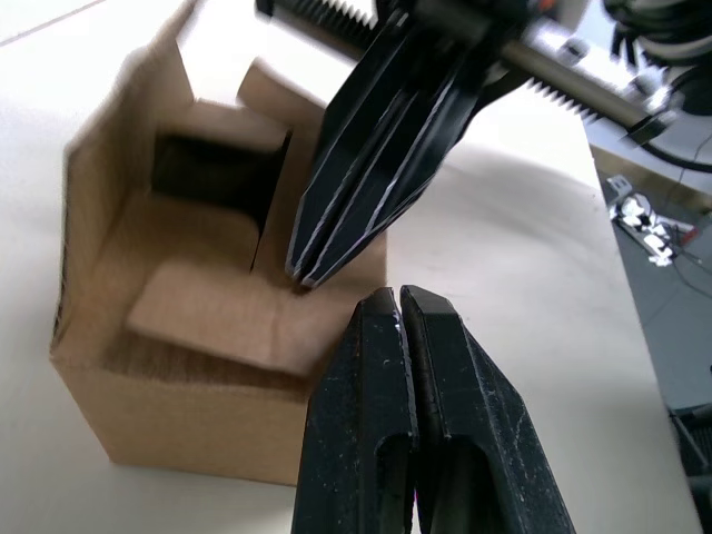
What's the camera depth reading for the small cardboard box located at column 166, row 334 (cm)?
The depth is 8.7 cm.
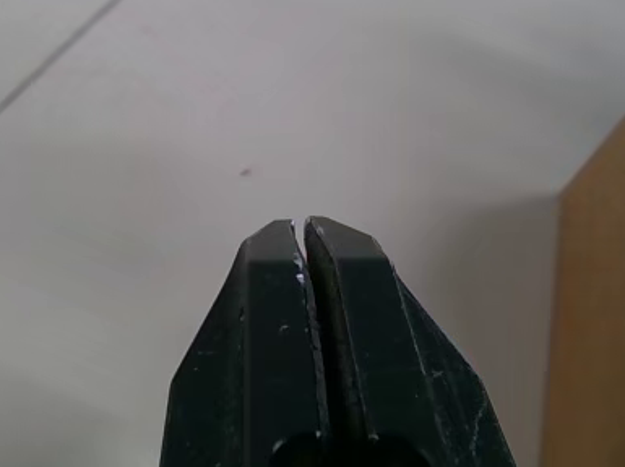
What's the camera depth reading for the surface at column 221, row 44 (cm)?
The depth is 20.1 cm.
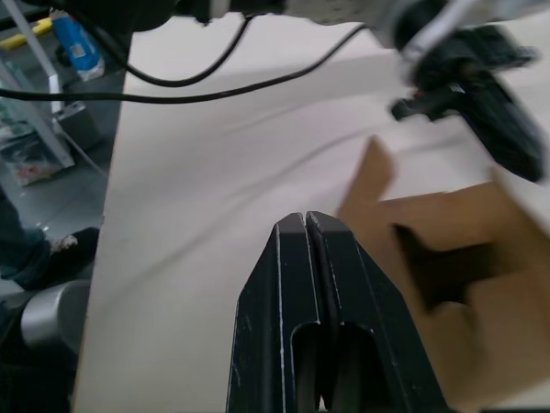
What's the camera depth reading for the surface at column 119, row 244 (cm)?
The depth is 24.1 cm.
